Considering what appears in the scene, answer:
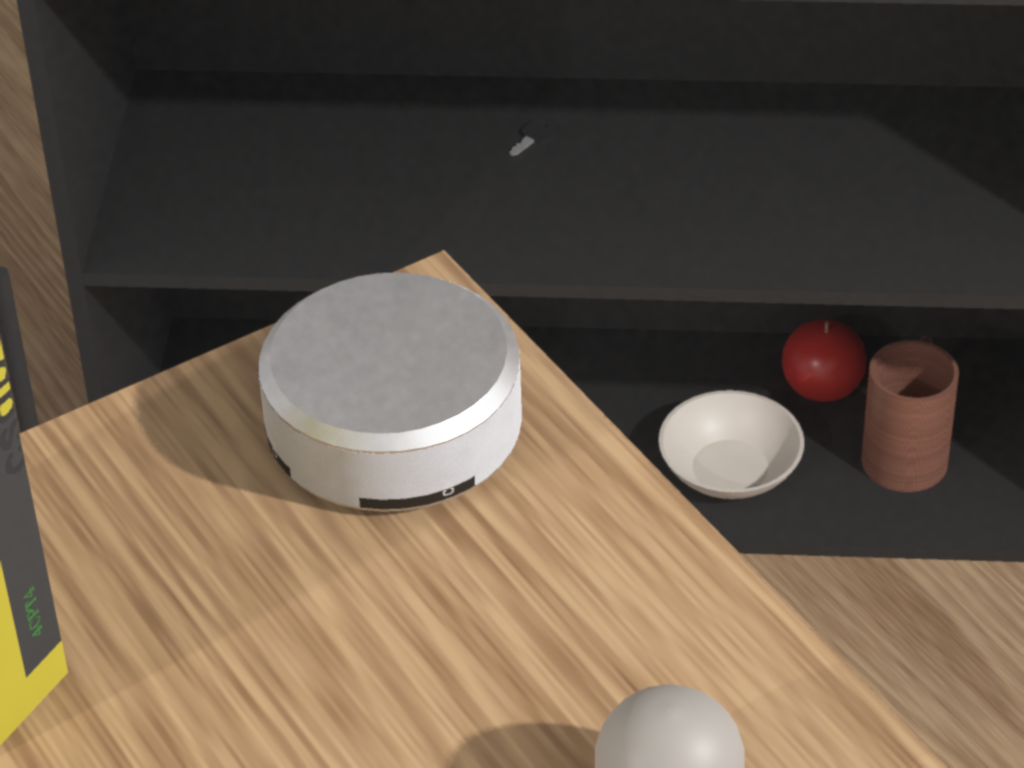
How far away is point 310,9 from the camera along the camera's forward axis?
203.8 centimetres

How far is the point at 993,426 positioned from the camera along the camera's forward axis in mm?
2145

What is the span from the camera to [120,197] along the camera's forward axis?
197.7 centimetres

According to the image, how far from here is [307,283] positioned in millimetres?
1911

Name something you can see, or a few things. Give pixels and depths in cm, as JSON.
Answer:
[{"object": "can", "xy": [391, 391], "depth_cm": 88.2}]

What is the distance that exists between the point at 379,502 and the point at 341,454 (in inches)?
0.89

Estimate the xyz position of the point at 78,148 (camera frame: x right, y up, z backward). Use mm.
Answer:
(-297, 162, -1897)

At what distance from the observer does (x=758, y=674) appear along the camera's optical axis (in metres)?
0.839

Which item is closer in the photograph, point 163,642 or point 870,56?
point 163,642

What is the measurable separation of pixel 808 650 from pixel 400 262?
43.23 inches

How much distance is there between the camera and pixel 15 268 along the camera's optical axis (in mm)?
2326

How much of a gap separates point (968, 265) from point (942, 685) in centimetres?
30.5

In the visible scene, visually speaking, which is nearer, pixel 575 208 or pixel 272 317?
pixel 575 208

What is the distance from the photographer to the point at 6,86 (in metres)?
2.511

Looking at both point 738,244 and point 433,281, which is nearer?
point 433,281

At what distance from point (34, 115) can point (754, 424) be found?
0.756 meters

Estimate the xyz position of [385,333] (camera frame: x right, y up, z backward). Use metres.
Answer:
(-0.041, 0.016, -0.903)

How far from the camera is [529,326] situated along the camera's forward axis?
2.241m
